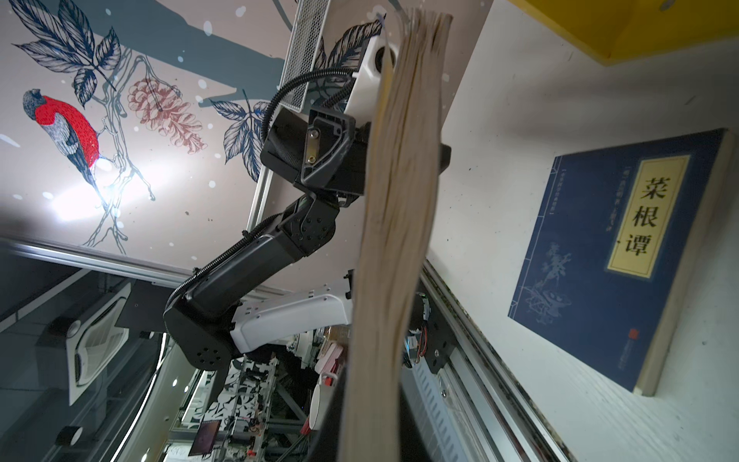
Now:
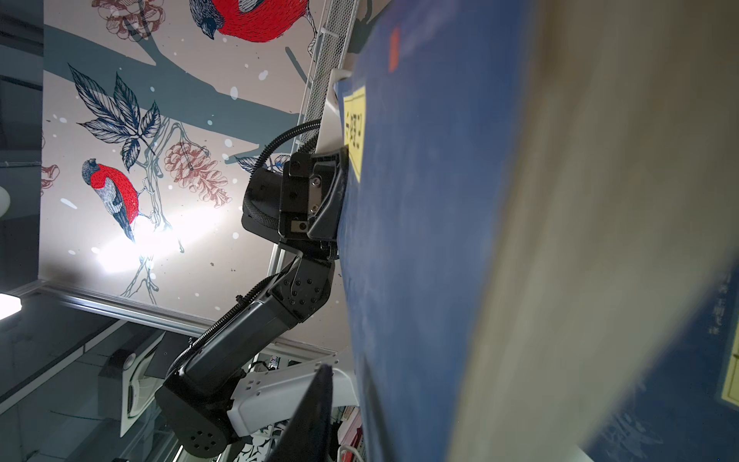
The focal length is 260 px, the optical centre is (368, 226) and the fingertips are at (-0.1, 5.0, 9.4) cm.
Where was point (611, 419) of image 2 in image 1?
[540, 297]
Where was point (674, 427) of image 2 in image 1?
[579, 292]
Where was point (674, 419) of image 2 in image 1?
[579, 288]
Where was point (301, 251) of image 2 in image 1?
[314, 192]
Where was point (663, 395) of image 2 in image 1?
[573, 272]
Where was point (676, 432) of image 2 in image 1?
[579, 295]
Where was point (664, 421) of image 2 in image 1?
[573, 290]
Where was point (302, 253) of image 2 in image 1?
[315, 194]
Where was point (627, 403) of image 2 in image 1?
[550, 284]
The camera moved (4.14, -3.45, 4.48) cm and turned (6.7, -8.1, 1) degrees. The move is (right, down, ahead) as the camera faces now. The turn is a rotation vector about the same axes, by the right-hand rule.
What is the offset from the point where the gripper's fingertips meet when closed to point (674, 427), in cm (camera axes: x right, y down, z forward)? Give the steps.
Match in image 1: (579, 292)
Lens distortion: small
Without the rotation = (579, 292) rotated by (-6.7, 8.1, -1) degrees = (661, 333)
Disparity in y = 333 - 427 = -94 px
Pixels from centre = 333 - 226 = 107 px
Depth = (focal length · move down - pixels from centre · move ahead) / disparity = (260 · (-3.45) - 107 · 4.48) / (-94) = (-897 - 479.36) / (-94) = -1376.36 / (-94) = 14.6 cm
Right of the camera ≈ 17.3 cm
Down from the camera ≈ 10.6 cm
From the fingertips = (right, down, depth) - fingertips = (17.3, 10.6, 14.6) - (-0.1, 5.0, 9.4) = (17.4, 5.6, 5.2) cm
Between the fingers? no
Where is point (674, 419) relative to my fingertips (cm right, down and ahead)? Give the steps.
Match in image 1: (579, 288)
Lens distortion: small
Without the rotation = (579, 288) rotated by (-6.7, 8.1, -1) degrees = (660, 328)
Disparity in y = 328 - 419 = -91 px
Pixels from centre = 328 - 226 = 102 px
Depth = (focal length · move down - pixels from centre · move ahead) / disparity = (260 · (-3.45) - 102 · 4.48) / (-91) = (-897 - 456.96) / (-91) = -1353.96 / (-91) = 14.9 cm
Right of the camera ≈ 17.6 cm
Down from the camera ≈ 10.4 cm
From the fingertips = (right, down, depth) - fingertips = (17.6, 10.4, 14.9) - (-0.1, 5.0, 9.4) = (17.7, 5.4, 5.5) cm
Between the fingers? no
